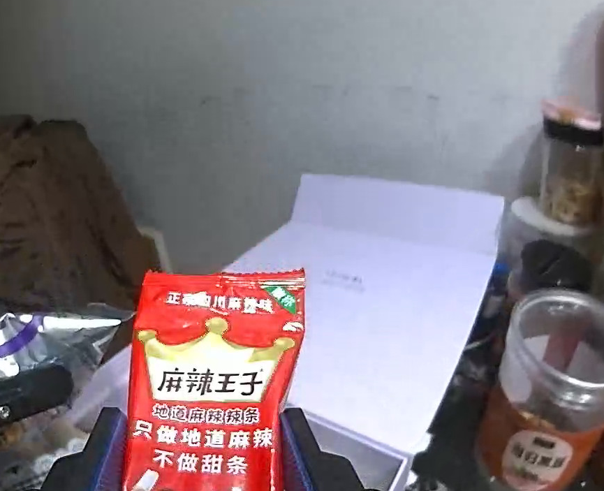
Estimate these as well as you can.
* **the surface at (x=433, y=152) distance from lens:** 16.8 inches.
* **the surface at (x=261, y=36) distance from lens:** 19.3 inches.
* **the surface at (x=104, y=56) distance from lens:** 27.6 inches.
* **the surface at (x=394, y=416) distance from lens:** 8.8 inches.
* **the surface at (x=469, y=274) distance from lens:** 13.3 inches.
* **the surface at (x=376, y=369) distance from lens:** 10.1 inches.
